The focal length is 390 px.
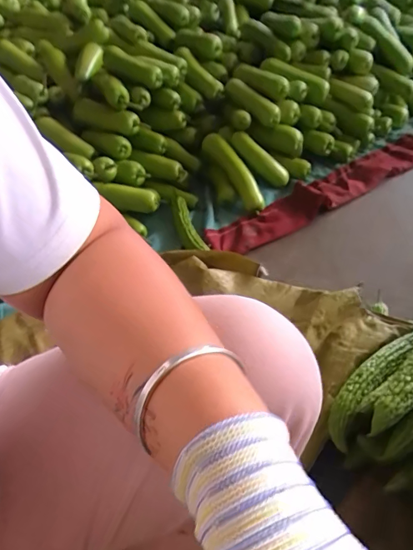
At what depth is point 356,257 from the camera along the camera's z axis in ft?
3.12

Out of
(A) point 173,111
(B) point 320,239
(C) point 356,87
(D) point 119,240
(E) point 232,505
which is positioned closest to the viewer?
(E) point 232,505

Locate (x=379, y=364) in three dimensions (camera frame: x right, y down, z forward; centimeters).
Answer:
(26.6, 13.8, 59.2)

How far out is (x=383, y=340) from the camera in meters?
0.64

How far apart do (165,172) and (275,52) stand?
49.4 cm

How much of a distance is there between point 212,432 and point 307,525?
0.04 m

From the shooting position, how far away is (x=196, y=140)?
116.8cm

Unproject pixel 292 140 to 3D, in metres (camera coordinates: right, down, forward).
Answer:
(0.235, -0.365, 1.081)

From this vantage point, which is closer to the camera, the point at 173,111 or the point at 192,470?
the point at 192,470

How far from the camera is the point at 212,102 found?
1.16 m

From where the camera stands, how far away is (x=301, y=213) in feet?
3.41

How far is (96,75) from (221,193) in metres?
0.51

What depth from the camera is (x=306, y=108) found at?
1142 mm

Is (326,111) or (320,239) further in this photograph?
(326,111)

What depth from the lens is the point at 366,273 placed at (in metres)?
0.90

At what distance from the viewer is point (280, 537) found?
11.9cm

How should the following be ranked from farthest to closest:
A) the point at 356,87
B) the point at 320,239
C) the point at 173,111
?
the point at 356,87 → the point at 173,111 → the point at 320,239

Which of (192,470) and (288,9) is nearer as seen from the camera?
(192,470)

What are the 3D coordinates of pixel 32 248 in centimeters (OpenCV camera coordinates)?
(-10.0, -1.5, 22.9)

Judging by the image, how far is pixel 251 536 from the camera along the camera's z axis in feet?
0.40

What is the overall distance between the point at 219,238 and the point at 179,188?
233 millimetres

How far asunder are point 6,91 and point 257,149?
0.93 meters

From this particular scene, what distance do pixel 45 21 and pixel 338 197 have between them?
117.2 cm
